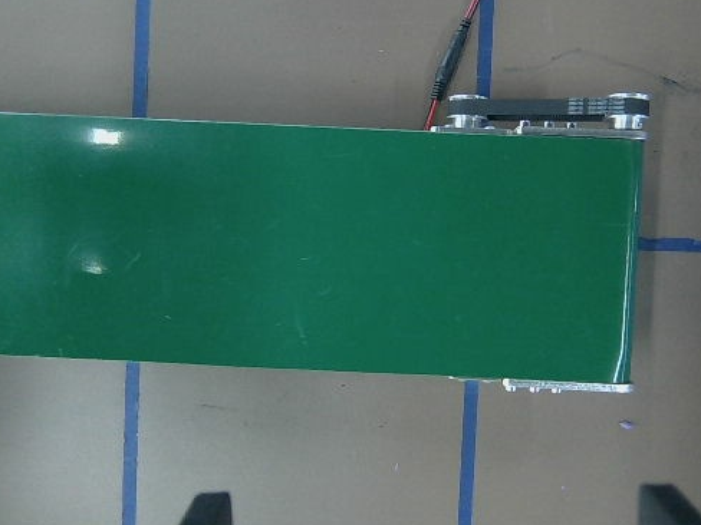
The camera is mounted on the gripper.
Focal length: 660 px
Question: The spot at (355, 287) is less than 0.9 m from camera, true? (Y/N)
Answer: Y.

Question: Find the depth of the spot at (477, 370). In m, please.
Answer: Around 0.406 m.

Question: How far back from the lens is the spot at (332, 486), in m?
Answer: Around 0.488 m.

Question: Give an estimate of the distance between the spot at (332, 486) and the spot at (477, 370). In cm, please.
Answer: Around 15.6 cm.

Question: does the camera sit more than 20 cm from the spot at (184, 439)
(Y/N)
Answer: Y.

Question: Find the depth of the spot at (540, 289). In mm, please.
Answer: Around 403 mm.

